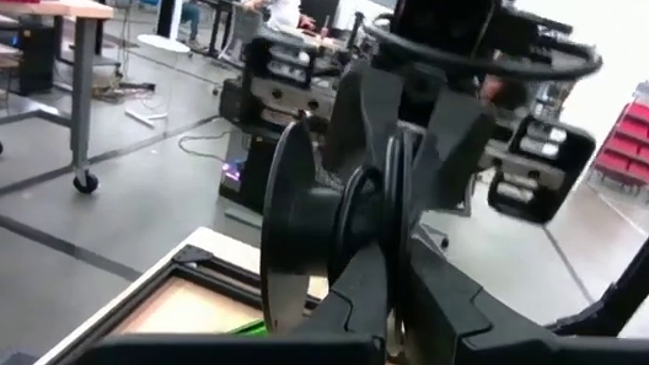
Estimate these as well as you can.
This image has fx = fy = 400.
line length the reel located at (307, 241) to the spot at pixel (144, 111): 4.25 m
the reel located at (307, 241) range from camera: 0.12 m
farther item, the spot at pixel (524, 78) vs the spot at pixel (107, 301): the spot at pixel (107, 301)
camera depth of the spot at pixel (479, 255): 3.16 m
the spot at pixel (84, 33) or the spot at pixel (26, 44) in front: the spot at pixel (84, 33)
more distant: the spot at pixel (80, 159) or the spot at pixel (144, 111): the spot at pixel (144, 111)
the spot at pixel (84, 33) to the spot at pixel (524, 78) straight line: 2.37 m
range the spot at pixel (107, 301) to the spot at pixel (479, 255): 2.61 m
